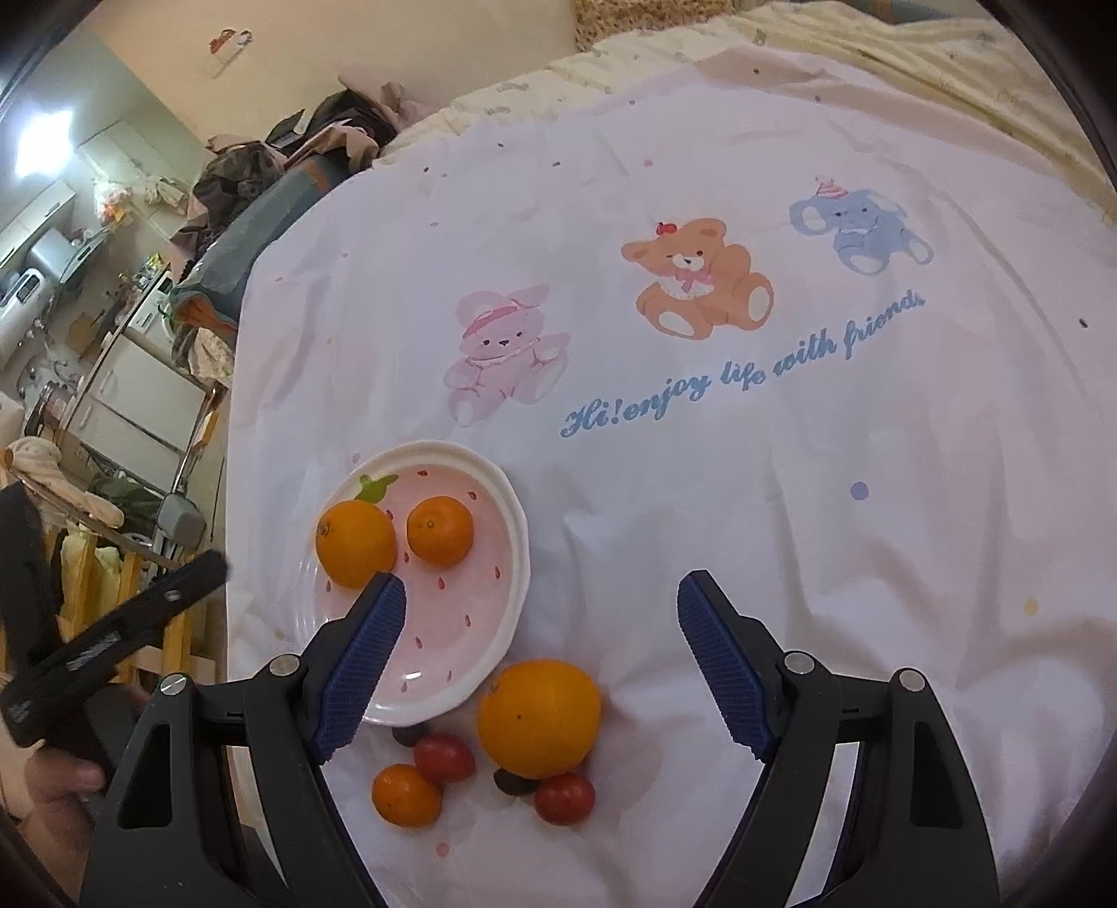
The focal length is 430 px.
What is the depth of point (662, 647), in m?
0.193
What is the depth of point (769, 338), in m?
0.240
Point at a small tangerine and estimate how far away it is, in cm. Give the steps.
Location: (440, 529)
Edges: (440, 496), (440, 568)
Apparent size = 568 − 496 = 72 px
True size ≈ 4.6 cm
Distance = focal length × true size ÷ apparent size = 430 × 4.6 ÷ 72 = 27.5 cm
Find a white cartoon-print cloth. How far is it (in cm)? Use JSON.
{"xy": [697, 392], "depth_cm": 24.6}
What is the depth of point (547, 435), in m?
0.279
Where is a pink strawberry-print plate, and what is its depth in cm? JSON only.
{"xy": [489, 629], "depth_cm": 23.7}
